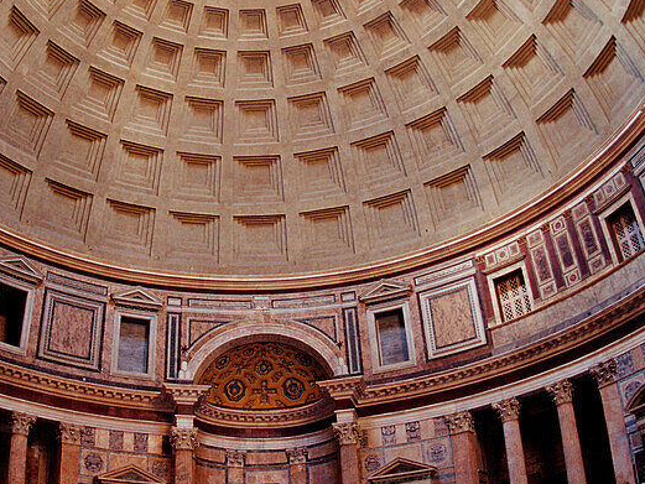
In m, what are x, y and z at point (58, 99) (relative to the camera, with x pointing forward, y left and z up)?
(30.96, 9.68, 5.22)

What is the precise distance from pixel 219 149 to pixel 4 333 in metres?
10.9

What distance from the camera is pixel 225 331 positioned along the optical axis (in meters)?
32.2

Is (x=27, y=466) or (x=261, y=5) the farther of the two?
(x=261, y=5)

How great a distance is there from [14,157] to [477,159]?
54.8 ft

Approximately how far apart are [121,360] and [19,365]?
417cm

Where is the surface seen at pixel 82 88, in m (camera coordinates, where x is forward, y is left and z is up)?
(31.53, 8.96, 5.72)

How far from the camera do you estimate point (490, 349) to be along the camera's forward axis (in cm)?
2993

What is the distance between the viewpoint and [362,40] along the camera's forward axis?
3289cm

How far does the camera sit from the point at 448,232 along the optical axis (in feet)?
107

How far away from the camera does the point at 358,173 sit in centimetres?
3405

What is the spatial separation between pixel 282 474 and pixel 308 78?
14.9 m

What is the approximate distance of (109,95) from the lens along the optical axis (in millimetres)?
32295

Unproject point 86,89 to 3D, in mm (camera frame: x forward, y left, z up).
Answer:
(31633, 8851, 5692)

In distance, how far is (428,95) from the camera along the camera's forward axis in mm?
32879

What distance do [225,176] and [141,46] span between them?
6012 mm

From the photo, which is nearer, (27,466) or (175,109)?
(27,466)

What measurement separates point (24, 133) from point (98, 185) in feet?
11.0

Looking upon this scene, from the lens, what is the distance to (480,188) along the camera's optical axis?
32.1 m

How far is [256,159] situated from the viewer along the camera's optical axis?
112 ft
